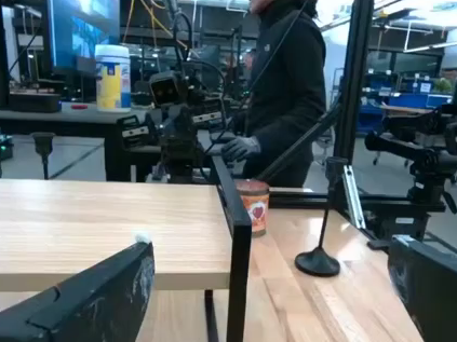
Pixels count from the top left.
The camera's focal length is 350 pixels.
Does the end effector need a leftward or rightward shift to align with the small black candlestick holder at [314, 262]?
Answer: Right.
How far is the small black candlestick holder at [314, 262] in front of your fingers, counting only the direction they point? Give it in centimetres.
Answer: ~36.1 cm.
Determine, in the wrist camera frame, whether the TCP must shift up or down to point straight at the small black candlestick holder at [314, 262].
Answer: Down.
